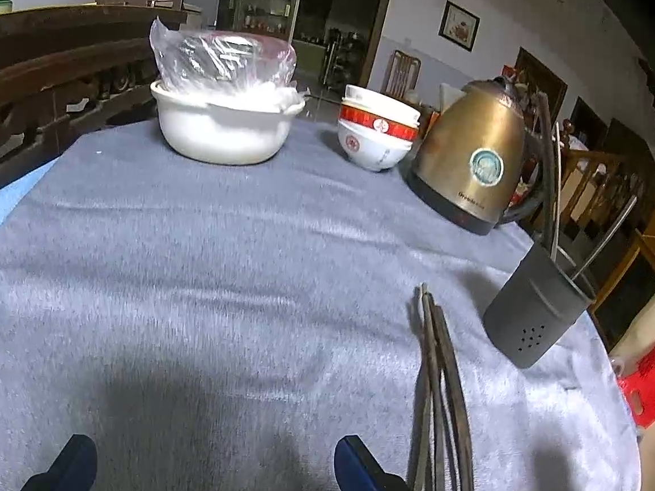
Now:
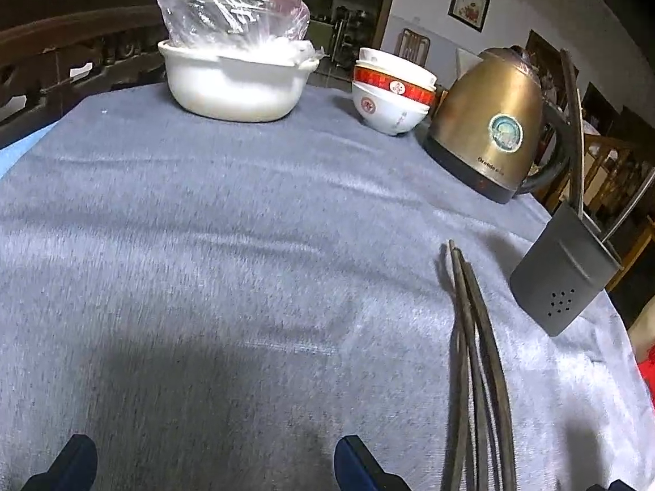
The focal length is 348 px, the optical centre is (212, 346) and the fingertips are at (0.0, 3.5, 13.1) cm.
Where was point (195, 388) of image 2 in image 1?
[181, 433]
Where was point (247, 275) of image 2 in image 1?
[227, 330]
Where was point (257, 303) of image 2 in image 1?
[236, 356]
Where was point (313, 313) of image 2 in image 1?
[286, 364]
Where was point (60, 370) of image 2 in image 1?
[64, 416]
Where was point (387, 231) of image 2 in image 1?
[362, 277]
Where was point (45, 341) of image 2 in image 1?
[48, 389]
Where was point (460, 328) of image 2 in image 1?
[425, 371]
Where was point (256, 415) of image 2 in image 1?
[232, 457]
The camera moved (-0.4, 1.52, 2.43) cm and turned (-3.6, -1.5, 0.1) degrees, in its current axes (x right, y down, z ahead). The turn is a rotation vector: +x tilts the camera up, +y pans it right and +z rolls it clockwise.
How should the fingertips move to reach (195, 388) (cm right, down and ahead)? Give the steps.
Same point in image 1: (181, 433)
Lens distortion: too large to triangulate
Estimated depth ≈ 14.9 cm
Right of the camera = (x − centre x) × depth / focal length = (195 − 212) × 14.9 / 348 = -0.7 cm
Down from the camera = (y − centre y) × depth / focal length = (388 − 346) × 14.9 / 348 = 1.8 cm
Offset = (right, down, depth) − fingertips = (-0.7, 1.8, 14.9) − (0.0, 3.5, 13.1) = (-0.7, -1.7, 1.8) cm
Would closing now pinch that exact spot? no
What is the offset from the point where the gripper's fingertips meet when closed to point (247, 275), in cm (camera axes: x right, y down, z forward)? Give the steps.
Same point in image 1: (227, 330)
Lens distortion: small
Corrected for the turn = (227, 330) rotated by (3.6, 1.5, -0.1) degrees = (236, 308)
Shift in y = 308 − 275 = 33 px
Pixels from centre = 308 − 346 = -38 px
Depth = (focal length × move down − pixels from centre × move ahead) / shift = (348 × 1.52 − (-38) × 2.43) / 33 = (528.96 − (-92.34)) / 33 = 621.3 / 33 = 18.8 cm
Right of the camera = (x − centre x) × depth / focal length = (247 − 212) × 18.8 / 348 = 1.9 cm
Down from the camera = (y − centre y) × depth / focal length = (275 − 346) × 18.8 / 348 = -3.8 cm
Offset = (right, down, depth) − fingertips = (1.9, -3.8, 18.8) − (0.0, 3.5, 13.1) = (1.9, -7.3, 5.7) cm
Would closing now pinch that exact spot? no
